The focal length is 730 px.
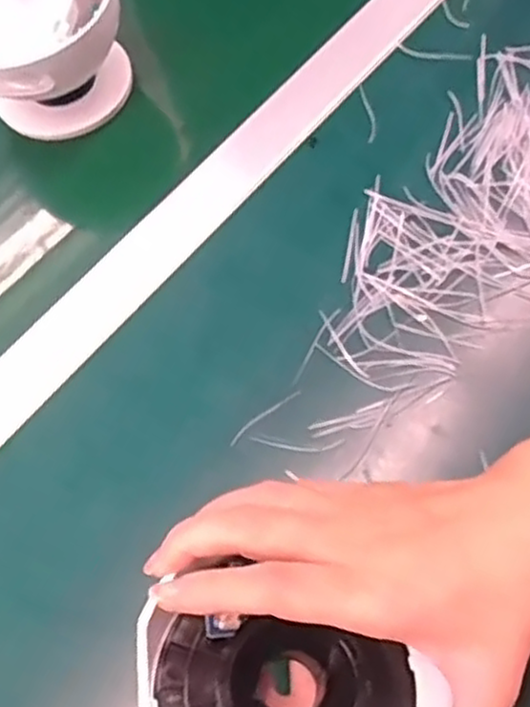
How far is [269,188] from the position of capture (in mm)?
458

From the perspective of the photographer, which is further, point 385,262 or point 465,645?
point 385,262

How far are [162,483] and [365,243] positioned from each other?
0.181 meters

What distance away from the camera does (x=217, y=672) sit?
0.890 feet

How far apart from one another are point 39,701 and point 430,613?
0.226 meters

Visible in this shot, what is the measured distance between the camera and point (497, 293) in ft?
1.352

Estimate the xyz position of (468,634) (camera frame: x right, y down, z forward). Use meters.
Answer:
(0.068, 0.093, 0.231)

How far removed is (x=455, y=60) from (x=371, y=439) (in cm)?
27.3

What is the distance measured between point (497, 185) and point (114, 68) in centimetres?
27.3

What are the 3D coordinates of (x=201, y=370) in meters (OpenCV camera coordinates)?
(-0.033, 0.010, 0.424)

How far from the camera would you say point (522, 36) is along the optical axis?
21.16 inches

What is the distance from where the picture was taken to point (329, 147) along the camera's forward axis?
18.42 inches

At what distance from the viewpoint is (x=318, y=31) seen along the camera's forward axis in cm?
107.1

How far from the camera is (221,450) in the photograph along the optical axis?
40.4cm

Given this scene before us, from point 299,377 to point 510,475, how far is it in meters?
0.167

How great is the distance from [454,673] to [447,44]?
41.8 cm

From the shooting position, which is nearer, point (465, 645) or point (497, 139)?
point (465, 645)

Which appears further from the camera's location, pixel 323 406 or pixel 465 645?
pixel 323 406

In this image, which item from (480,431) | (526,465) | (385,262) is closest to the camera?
(526,465)

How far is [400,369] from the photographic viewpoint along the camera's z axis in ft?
1.318

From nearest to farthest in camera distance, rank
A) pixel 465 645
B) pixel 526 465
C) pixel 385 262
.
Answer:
pixel 465 645 → pixel 526 465 → pixel 385 262

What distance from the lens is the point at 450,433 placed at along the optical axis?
1.248 feet

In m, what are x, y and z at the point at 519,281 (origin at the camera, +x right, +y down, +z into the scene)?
(0.150, -0.042, 0.415)
